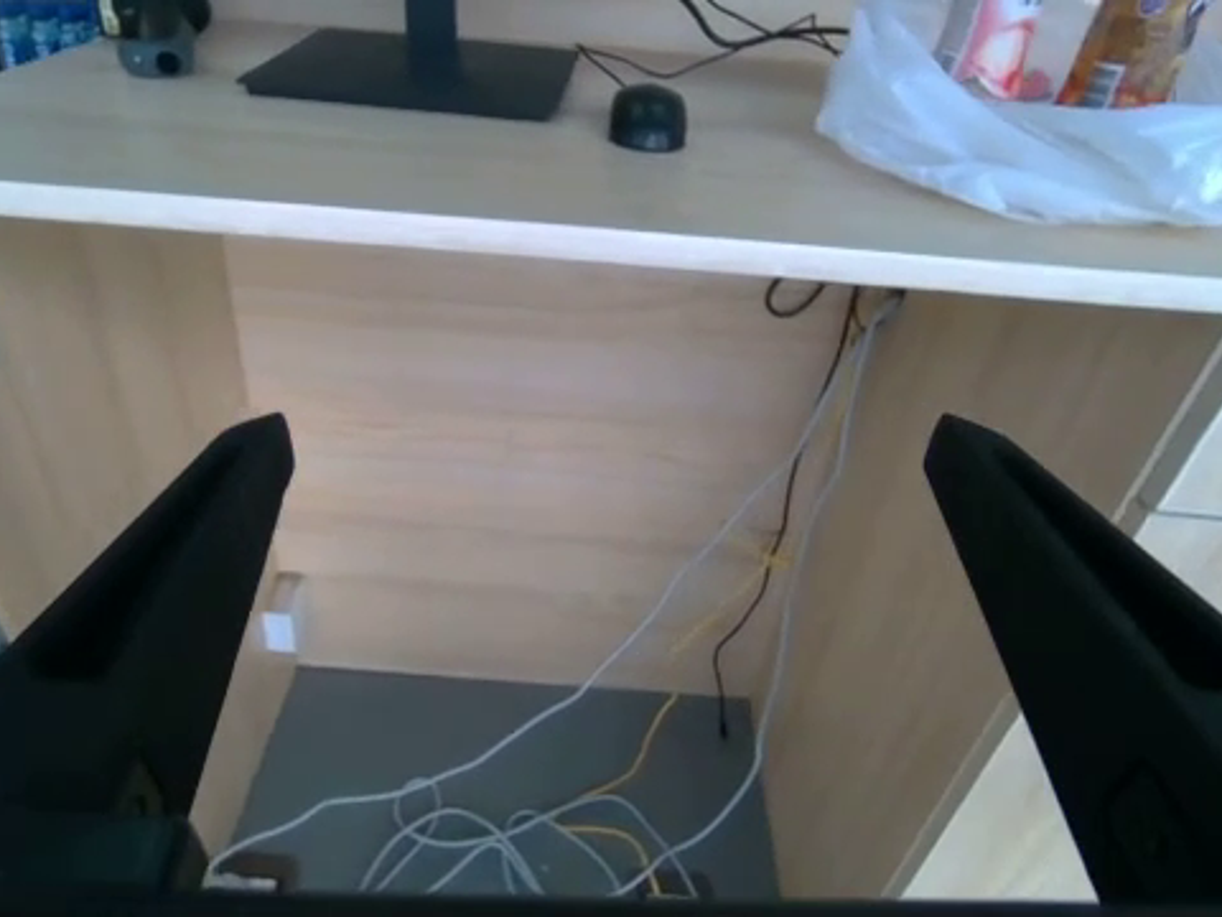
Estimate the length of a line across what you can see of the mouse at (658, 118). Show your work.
True span ≈ 4.7 cm
Edge pixels: (612, 118), (686, 118)
Apparent span = 686 − 612 = 74 px
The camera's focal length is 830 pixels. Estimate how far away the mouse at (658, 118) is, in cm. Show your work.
Distance = focal length × true span / apparent span = 830 × 4.7 / 74 = 52.7 cm
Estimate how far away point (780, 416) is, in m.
0.988
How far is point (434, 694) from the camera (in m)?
1.272
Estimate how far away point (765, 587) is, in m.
1.145
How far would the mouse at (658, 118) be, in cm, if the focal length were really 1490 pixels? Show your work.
Distance = focal length × true span / apparent span = 1490 × 4.7 / 74 = 94.6 cm
